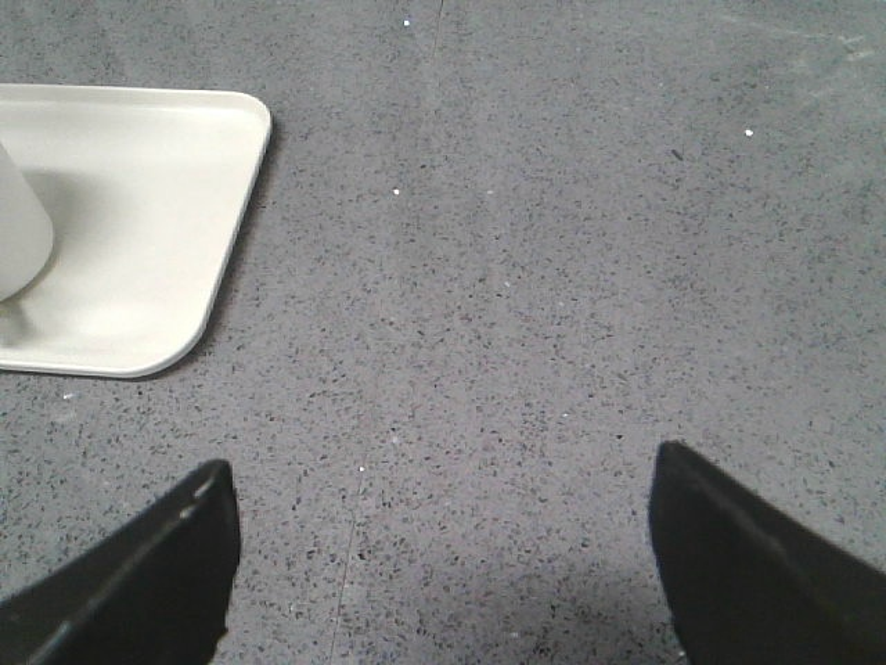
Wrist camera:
**Question:** On which side, left or right, of the fingers is the white mug near (x=25, y=225)? Reply in plain English.
**Answer:** From the hand's current position, the white mug near (x=25, y=225) is to the left.

**Question:** how far till the fingertips are even with the white mug near (x=25, y=225)
No need to be exact. Reply in plain English.
**Answer:** Only counting the approach direction, the white mug near (x=25, y=225) is forward of the fingertip plane by 10 inches.

